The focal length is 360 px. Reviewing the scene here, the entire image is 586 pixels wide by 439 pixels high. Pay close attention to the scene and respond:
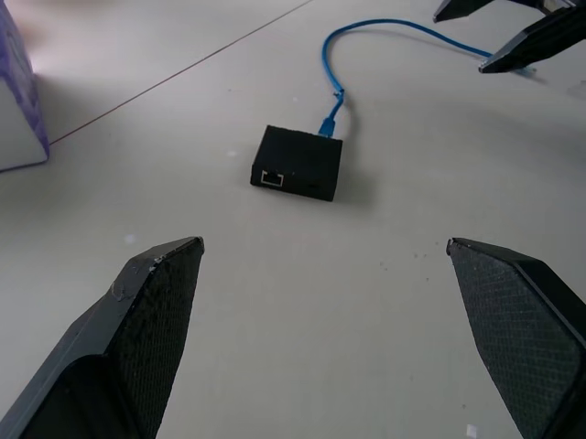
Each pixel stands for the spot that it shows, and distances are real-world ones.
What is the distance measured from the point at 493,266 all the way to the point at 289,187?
6.74 inches

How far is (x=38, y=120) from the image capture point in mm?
237

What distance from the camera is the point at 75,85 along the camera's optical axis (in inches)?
11.52

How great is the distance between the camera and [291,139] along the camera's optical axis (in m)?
0.253

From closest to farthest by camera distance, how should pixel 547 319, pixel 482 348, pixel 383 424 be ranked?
pixel 547 319
pixel 482 348
pixel 383 424

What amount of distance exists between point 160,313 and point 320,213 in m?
0.172

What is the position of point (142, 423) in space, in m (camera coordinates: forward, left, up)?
(0.065, 0.027, -0.037)

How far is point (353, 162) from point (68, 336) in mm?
238

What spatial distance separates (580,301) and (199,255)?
3.40 inches

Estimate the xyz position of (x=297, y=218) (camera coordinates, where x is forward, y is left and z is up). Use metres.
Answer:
(0.232, -0.003, 0.002)

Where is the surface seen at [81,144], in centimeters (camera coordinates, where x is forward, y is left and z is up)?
(25.3, 15.0, 5.4)

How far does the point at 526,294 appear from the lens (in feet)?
0.226

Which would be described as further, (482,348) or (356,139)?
(356,139)

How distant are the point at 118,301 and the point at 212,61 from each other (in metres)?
0.329

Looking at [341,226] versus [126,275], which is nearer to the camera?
[126,275]

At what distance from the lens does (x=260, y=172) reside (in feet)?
0.777

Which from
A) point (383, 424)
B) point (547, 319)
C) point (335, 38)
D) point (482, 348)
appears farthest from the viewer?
point (335, 38)

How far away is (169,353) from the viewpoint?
0.076m

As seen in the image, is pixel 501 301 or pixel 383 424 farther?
pixel 383 424

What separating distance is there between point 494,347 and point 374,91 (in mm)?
301

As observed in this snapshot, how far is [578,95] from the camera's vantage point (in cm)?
38.6

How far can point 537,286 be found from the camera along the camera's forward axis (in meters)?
0.068

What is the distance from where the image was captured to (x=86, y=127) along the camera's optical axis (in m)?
0.263
